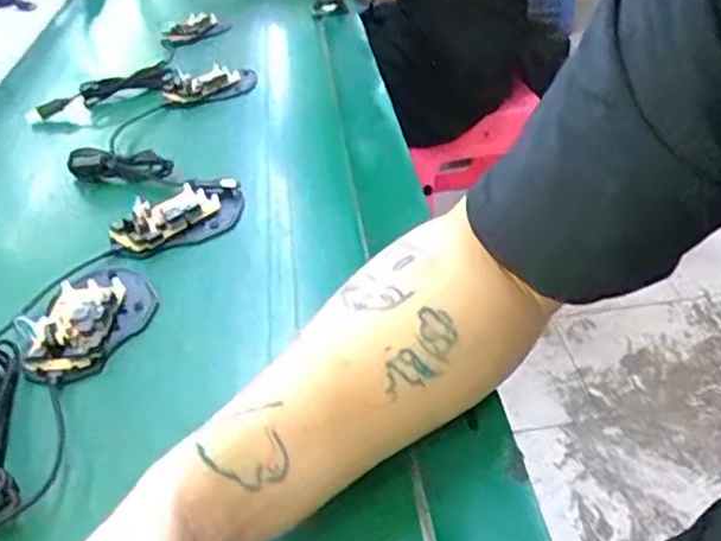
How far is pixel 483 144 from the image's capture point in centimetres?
138.2

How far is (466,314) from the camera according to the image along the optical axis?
1.134ft

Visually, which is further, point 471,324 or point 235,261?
point 235,261

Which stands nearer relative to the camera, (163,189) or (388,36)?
(163,189)

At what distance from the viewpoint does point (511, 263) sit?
1.168 feet

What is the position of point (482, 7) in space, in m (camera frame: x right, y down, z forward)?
(0.219, -0.473, 1.305)

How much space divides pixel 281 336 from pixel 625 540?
2.992ft

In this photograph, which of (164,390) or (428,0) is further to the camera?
(428,0)

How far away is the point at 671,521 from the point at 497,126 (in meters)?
0.752

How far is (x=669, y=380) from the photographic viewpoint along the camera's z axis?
1445mm

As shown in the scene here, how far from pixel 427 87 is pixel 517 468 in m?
1.059

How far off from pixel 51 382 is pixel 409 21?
920 millimetres

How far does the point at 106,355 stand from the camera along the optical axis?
1.486 ft

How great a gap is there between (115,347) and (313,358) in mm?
190

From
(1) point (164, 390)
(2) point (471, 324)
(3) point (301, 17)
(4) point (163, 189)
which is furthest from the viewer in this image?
(3) point (301, 17)

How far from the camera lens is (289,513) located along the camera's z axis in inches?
11.97

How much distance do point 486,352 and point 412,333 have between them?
42 mm

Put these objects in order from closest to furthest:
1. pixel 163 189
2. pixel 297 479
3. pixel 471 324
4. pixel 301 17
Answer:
pixel 297 479 → pixel 471 324 → pixel 163 189 → pixel 301 17

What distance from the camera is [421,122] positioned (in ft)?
4.504

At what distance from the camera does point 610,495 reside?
48.51 inches

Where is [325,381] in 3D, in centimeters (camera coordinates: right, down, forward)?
(-1.5, 4.9, 31.8)

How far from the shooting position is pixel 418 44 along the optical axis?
4.056ft

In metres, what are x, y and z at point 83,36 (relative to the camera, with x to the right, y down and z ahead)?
(-0.473, -0.400, 1.240)
